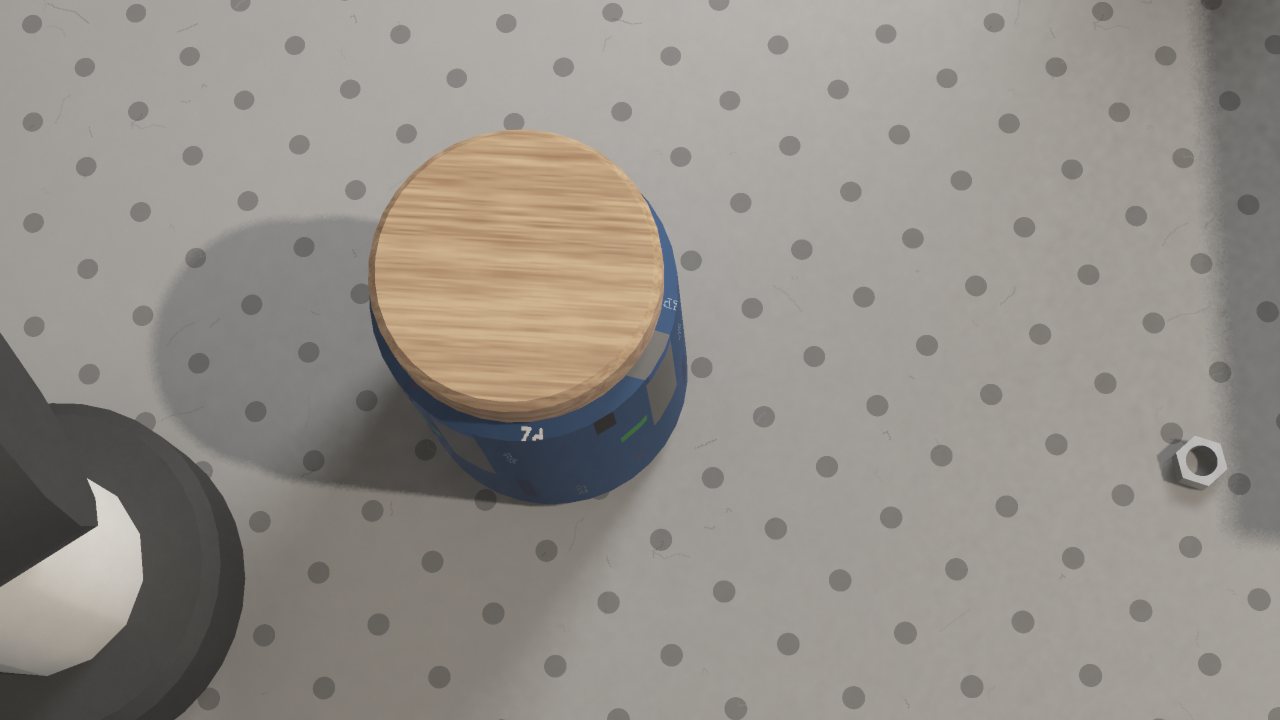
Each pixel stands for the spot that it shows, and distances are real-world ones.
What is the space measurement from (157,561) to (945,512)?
0.723 ft

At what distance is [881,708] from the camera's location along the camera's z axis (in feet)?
1.767

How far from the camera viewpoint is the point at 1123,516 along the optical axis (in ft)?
1.801

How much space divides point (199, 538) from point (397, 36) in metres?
0.172

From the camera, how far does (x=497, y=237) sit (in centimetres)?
46.4

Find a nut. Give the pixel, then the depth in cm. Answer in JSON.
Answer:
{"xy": [1210, 452], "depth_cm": 54.8}

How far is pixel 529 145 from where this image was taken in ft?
1.541

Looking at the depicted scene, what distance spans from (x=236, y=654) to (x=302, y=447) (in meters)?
0.063

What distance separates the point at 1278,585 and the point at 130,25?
38.3 centimetres

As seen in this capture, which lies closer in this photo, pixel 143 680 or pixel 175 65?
pixel 143 680

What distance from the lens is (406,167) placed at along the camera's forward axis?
58.7cm

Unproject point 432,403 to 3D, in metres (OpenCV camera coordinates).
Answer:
(-0.051, 0.011, 0.473)

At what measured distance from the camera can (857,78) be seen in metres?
0.587

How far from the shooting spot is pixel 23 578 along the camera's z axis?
446mm

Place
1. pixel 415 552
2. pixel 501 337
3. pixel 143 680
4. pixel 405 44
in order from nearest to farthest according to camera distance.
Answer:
pixel 501 337 → pixel 143 680 → pixel 415 552 → pixel 405 44

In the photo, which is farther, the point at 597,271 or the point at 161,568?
the point at 161,568

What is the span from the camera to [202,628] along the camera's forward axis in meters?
0.522

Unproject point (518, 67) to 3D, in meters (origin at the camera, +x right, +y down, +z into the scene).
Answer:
(-0.037, -0.090, 0.594)
